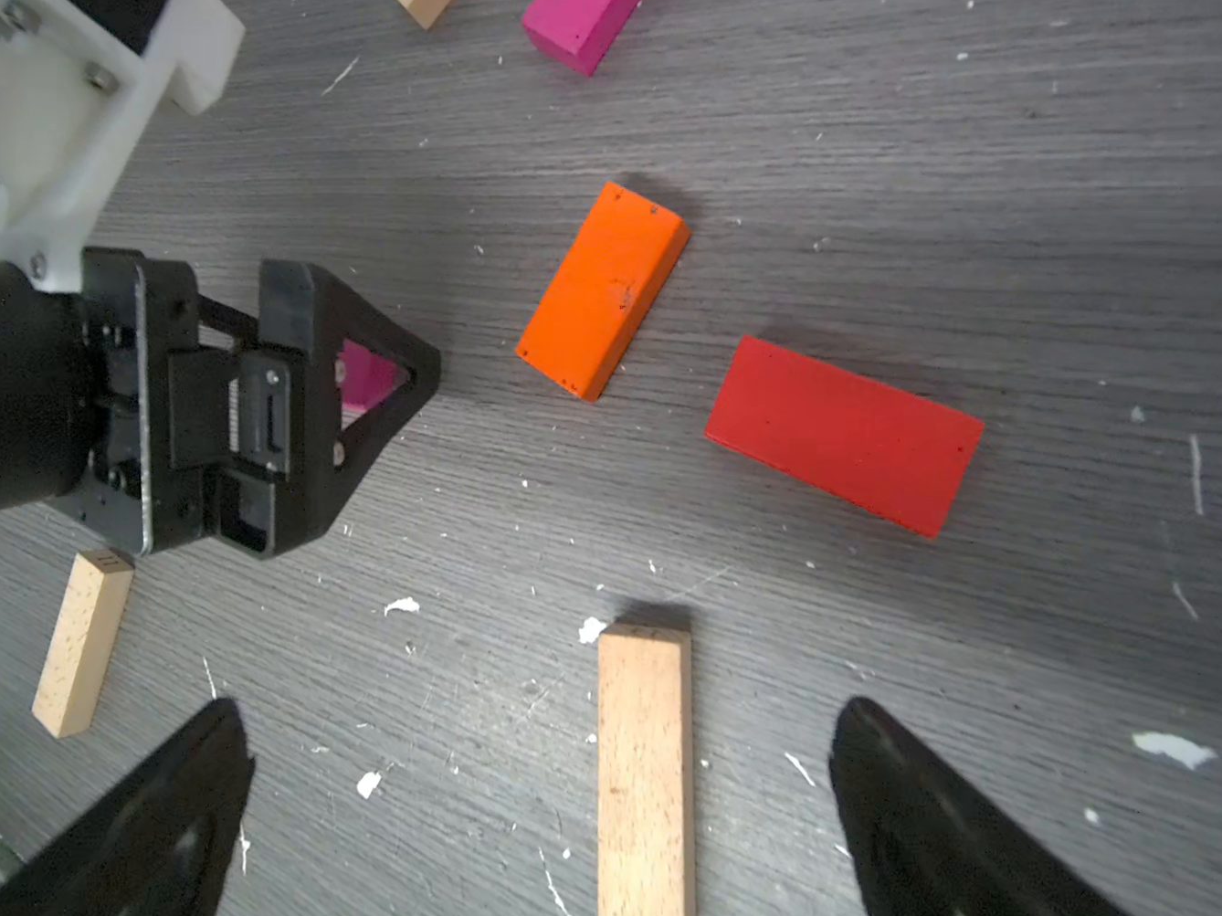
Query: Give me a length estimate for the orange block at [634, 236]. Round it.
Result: ~6cm
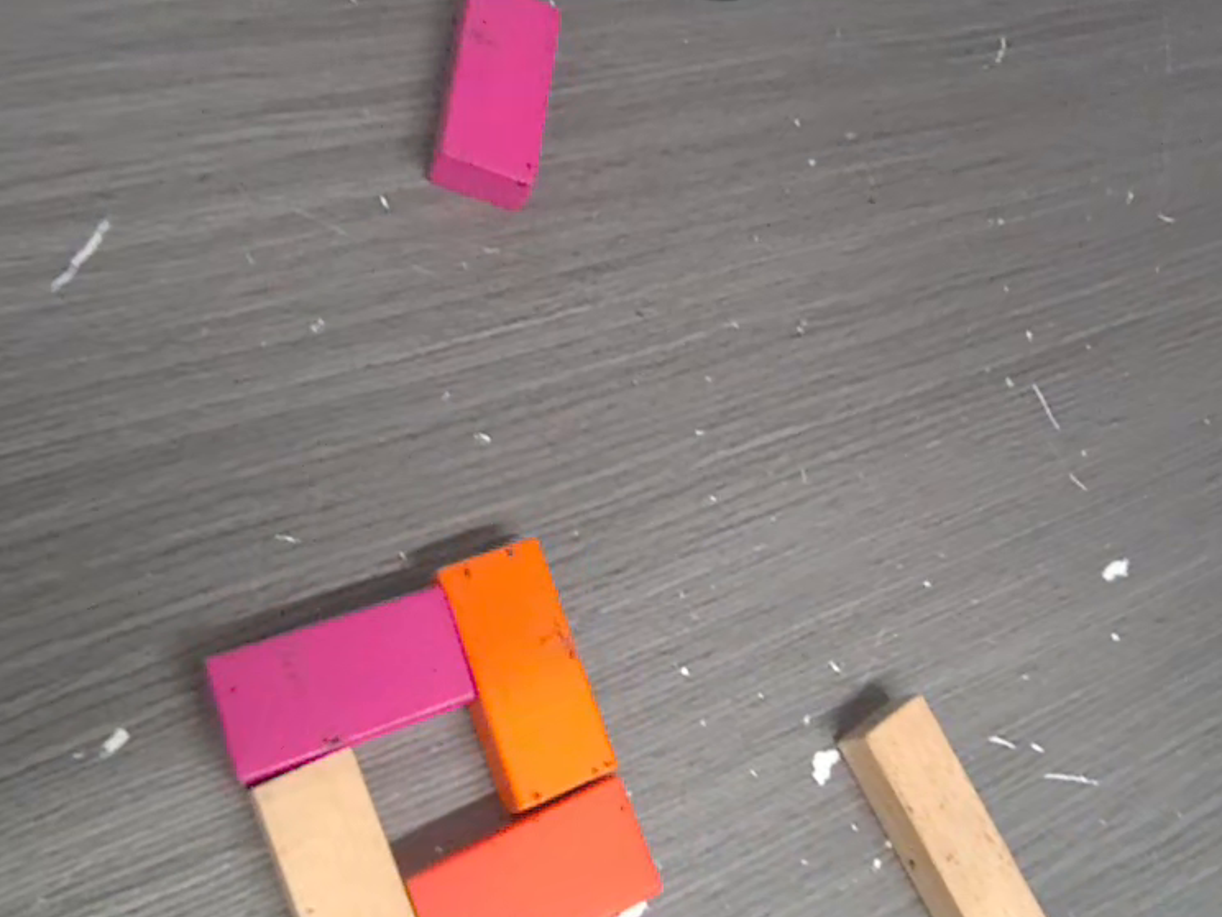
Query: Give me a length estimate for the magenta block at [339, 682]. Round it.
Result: ~6cm
